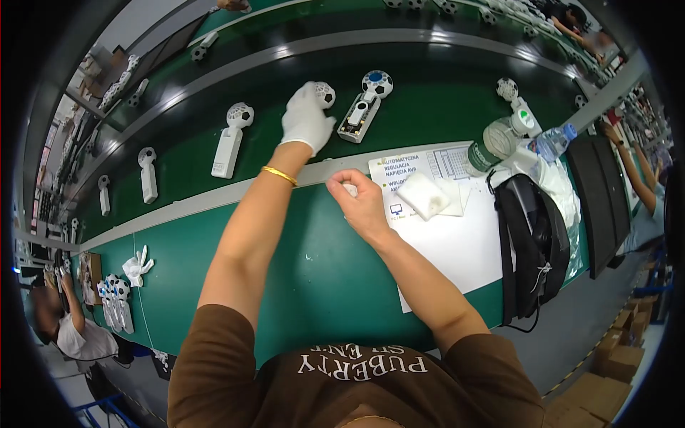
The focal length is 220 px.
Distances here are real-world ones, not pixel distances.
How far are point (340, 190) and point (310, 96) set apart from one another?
19.4cm

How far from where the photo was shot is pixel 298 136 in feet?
1.07

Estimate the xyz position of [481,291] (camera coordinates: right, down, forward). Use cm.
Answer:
(25.7, 14.6, 34.7)

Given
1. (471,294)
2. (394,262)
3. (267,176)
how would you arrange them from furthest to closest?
1. (471,294)
2. (394,262)
3. (267,176)

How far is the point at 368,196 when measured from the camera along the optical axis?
0.31m

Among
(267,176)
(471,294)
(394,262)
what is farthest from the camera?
(471,294)

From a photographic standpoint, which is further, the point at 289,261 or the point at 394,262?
the point at 289,261

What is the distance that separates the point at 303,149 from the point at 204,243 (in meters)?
0.30

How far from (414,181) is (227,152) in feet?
1.20

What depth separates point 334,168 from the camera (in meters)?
0.39

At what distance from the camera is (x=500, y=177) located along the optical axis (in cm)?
37.6

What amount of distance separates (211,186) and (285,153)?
8.66 inches

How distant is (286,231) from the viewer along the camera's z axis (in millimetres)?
382

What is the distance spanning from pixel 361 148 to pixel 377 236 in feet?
0.59

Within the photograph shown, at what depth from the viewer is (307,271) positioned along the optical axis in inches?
14.50

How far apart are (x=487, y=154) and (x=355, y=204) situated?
238 millimetres

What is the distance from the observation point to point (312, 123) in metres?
0.34

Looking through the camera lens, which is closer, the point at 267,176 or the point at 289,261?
the point at 267,176

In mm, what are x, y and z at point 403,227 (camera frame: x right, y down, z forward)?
(94, 19, 373)

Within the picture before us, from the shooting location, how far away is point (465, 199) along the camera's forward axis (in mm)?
374

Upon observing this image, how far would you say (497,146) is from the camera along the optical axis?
0.979ft

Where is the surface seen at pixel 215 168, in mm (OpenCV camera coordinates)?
(-275, -99, 383)
